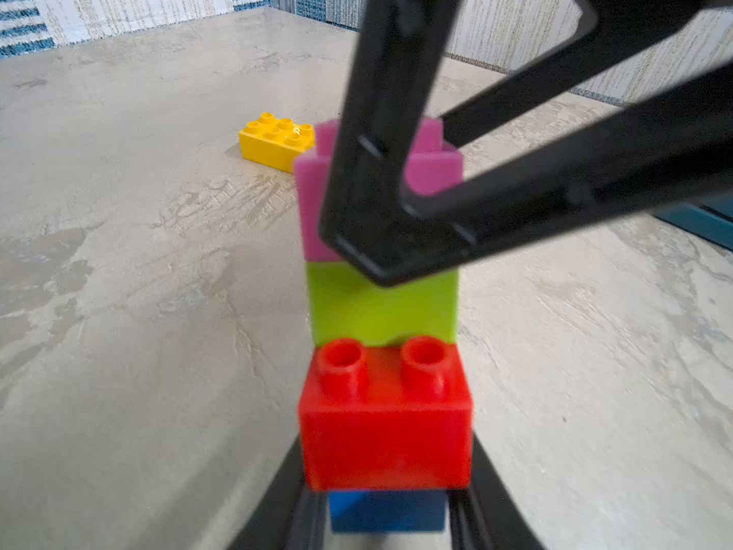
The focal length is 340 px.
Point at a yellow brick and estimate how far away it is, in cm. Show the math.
Position in the image: (273, 139)
Opposite edges: (268, 165), (282, 119)
Span in pixels = √((282 - 268)² + (165 - 119)²) = 48 px
True span ≈ 3.4 cm
Depth = focal length · true span / span in pixels = 340 · 3.4 / 48 = 24.1 cm
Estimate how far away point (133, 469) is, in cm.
11.1
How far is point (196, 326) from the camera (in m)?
0.149
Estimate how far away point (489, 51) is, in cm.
50.4
